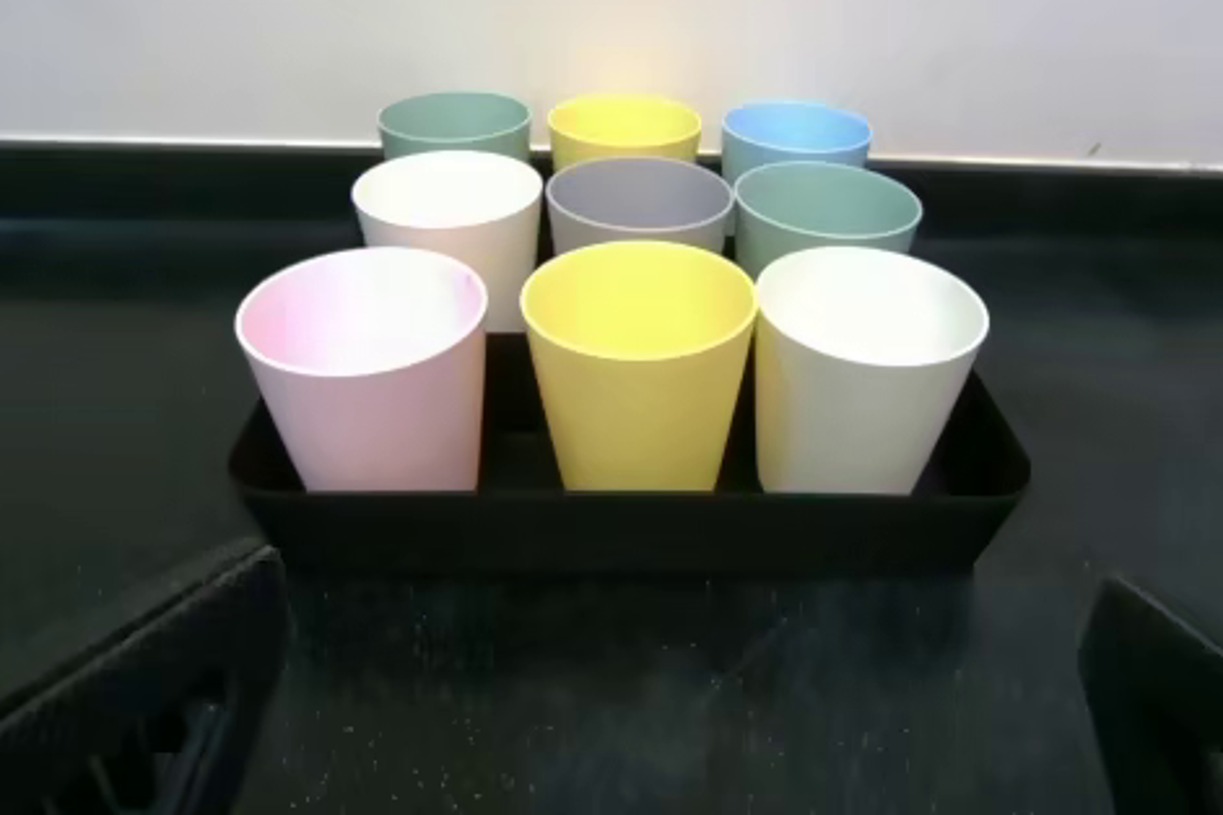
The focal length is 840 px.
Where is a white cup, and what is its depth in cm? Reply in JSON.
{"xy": [868, 367], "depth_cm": 25.1}
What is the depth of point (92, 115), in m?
0.496
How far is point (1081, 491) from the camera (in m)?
0.334
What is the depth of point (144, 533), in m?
0.302
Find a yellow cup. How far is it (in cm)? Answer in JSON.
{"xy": [640, 362], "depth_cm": 24.6}
